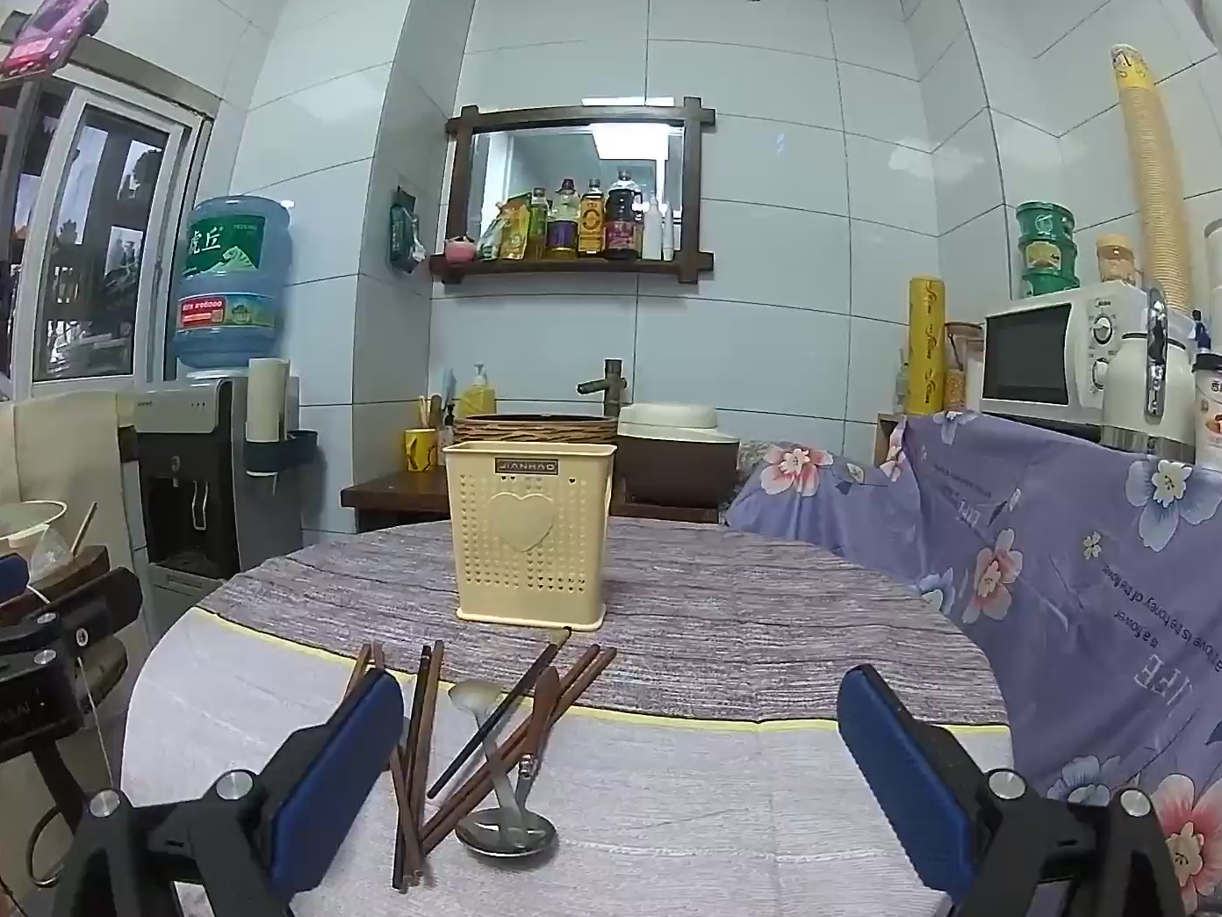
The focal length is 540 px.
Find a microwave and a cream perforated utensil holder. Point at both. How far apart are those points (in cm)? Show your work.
Microwave: at (1048, 348), depth ~ 71.7 cm
Cream perforated utensil holder: at (527, 502), depth ~ 43.6 cm
Gap in the image plane ~ 91.0 cm
Depth gap = 71.7 - 43.6 = 28.1 cm
Total distance = sqrt(gap in the image plane**2 + depth gap**2) = sqrt(91.0**2 + 28.1**2) = 95.2 cm
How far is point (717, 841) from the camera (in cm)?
22.3
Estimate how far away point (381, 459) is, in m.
1.230
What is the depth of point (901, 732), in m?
0.080
